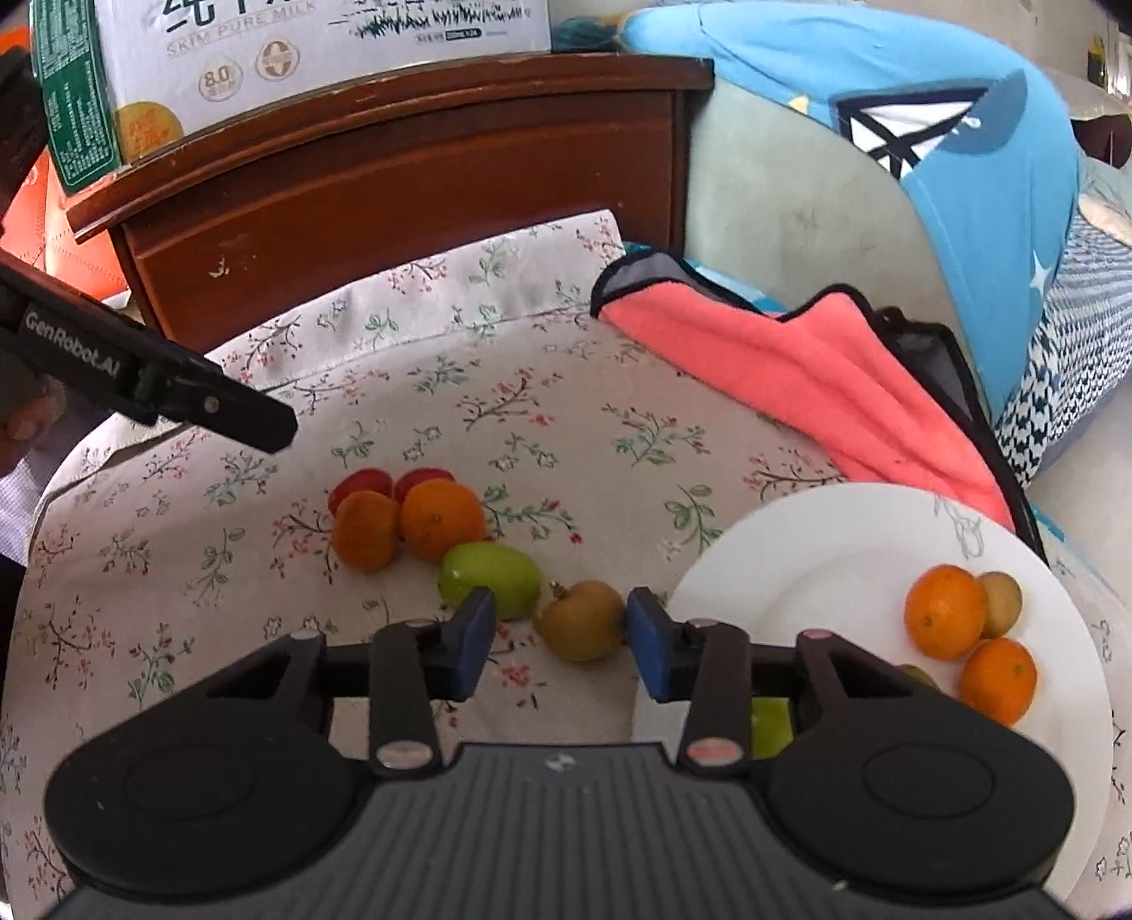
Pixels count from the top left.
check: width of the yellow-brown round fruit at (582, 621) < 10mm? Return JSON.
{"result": false}
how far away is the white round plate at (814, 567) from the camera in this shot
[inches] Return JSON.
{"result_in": 7.1}
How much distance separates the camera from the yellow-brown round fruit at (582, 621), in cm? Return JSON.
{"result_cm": 15.6}
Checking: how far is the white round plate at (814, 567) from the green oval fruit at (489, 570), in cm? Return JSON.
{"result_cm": 12.0}
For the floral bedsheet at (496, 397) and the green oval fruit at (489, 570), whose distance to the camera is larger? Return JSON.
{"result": "floral bedsheet"}
